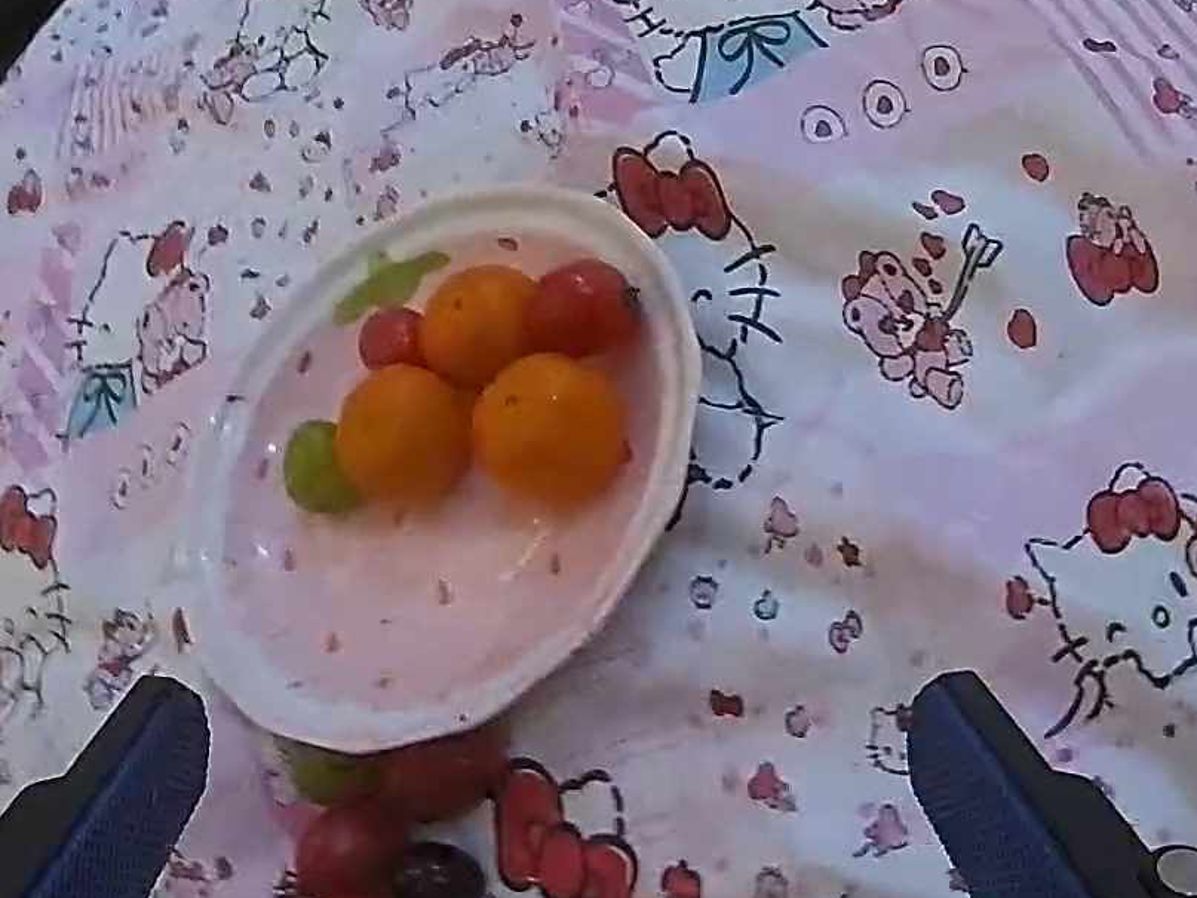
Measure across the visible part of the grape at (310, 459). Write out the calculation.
Actual span ≈ 3.2 cm
Opposite edges: (298, 427), (332, 514)
Span in the image = √((332 - 298)² + (514 - 427)²) = 93 px
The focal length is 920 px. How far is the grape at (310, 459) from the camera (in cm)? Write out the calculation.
Distance from the camera = focal length · actual span / span in the image = 920 · 3.2 / 93 = 31.7 cm
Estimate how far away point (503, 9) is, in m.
0.390
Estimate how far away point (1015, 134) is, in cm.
23.2
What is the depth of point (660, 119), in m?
0.293
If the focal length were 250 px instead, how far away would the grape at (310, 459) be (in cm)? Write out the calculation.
Distance from the camera = focal length · actual span / span in the image = 250 · 3.2 / 93 = 8.6 cm
